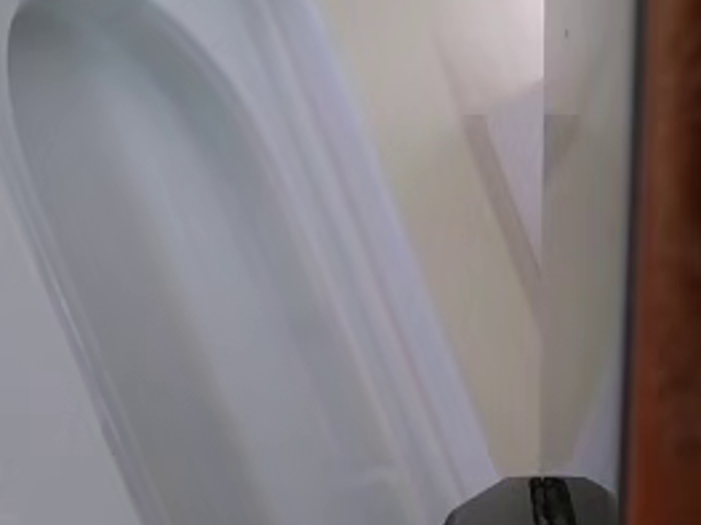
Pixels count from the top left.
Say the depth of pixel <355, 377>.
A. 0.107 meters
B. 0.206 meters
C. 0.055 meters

B. 0.206 meters

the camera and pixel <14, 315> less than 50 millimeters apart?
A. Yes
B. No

B. No

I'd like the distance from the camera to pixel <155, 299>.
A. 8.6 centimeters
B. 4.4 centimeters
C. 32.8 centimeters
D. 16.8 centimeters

D. 16.8 centimeters

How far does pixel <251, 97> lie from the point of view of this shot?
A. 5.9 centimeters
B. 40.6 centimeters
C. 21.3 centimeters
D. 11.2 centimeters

C. 21.3 centimeters

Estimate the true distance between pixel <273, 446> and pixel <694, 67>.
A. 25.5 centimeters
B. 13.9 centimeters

B. 13.9 centimeters

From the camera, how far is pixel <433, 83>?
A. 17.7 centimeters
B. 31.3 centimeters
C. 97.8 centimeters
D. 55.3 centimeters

B. 31.3 centimeters

